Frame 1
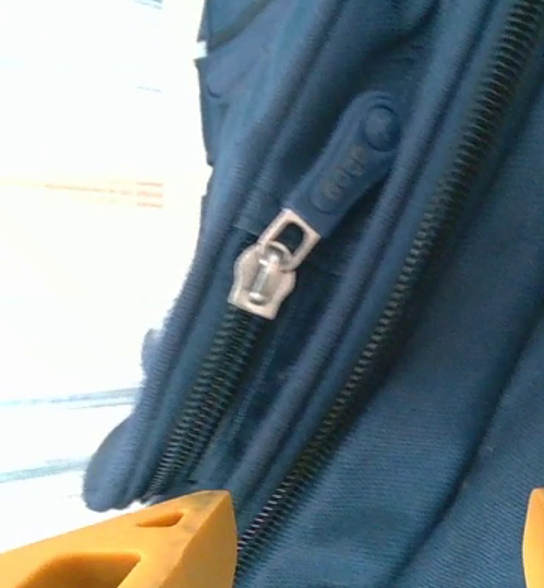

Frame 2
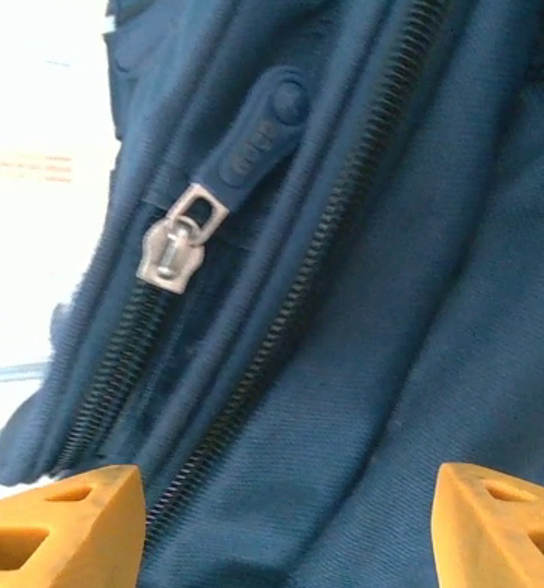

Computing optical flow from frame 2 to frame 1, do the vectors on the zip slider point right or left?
right
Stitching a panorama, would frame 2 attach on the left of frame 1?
no
